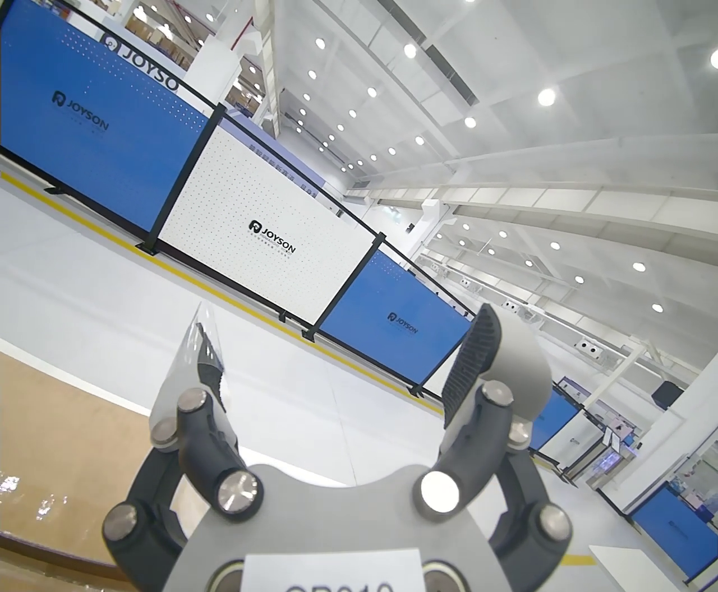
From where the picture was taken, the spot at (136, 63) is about 1.6 m away.
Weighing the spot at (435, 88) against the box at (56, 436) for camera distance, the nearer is the box at (56, 436).
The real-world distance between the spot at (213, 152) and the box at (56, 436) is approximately 2.2 m.
